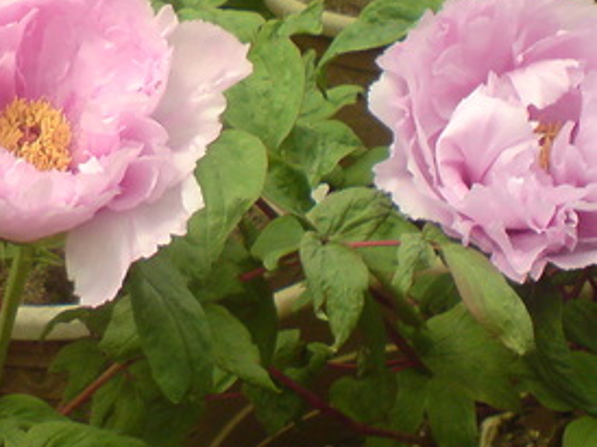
For the log: distance between the red stem @ column 340, row 415 and the large open peony bloom @ column 62, row 107 in m? Leave out the unit.
=> 0.256
Looking at this photo, what's the depth of the large open peony bloom @ column 62, row 107 in m? Leave out the unit.
=> 0.810
How far is the red stem @ column 340, row 415 from where the picture was taken in m? Leave out the unit.
=> 0.949
